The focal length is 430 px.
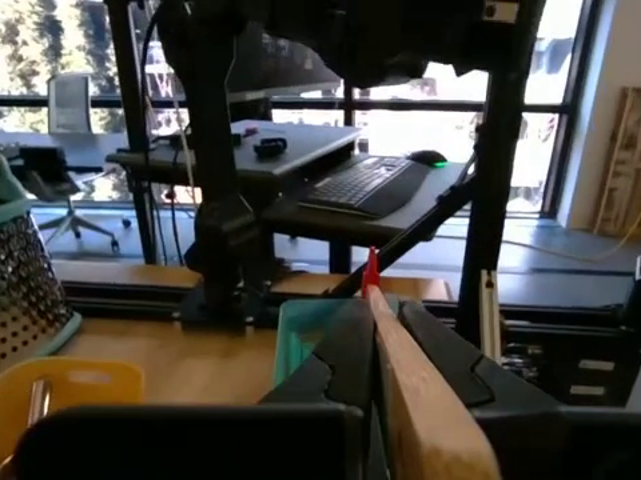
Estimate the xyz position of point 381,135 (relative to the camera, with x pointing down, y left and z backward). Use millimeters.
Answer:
(-793, -463, -3264)

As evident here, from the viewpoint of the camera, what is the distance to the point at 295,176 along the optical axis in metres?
0.98

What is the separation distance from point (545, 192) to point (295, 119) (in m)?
2.03

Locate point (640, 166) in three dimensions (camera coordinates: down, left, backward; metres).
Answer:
(-0.505, -2.178, -2.823)

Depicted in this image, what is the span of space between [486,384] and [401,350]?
17 millimetres

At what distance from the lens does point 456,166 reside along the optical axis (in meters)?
1.24

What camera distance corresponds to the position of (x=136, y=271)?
2.551 ft

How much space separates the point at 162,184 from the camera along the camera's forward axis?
101.3 centimetres

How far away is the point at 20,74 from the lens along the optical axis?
3.24 m

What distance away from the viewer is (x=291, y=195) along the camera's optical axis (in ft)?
3.11

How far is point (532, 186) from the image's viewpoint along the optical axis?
10.939ft

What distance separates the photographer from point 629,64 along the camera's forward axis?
2.64 meters

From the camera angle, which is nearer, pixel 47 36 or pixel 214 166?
pixel 214 166

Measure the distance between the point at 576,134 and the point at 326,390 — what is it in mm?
3558

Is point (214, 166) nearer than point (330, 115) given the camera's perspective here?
Yes

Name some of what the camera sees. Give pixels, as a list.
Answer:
- wooden-handled utensil (423, 400)

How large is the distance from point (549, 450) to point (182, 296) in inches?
27.39

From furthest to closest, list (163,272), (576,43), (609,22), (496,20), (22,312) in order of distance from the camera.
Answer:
(576,43) → (609,22) → (163,272) → (22,312) → (496,20)
